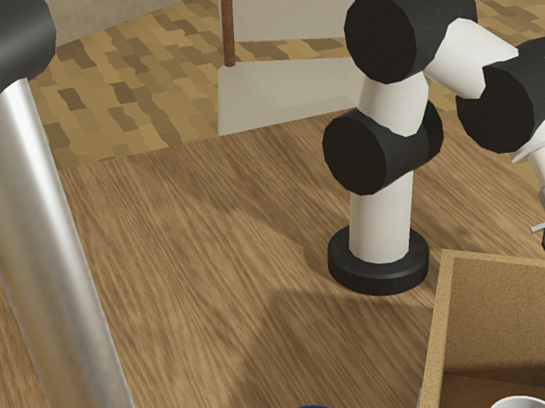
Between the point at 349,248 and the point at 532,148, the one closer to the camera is the point at 532,148.
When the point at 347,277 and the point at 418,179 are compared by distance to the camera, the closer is the point at 347,277.
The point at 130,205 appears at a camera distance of 1.43 metres.
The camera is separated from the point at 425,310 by 1.20 metres.
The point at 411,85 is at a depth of 1.08 metres.
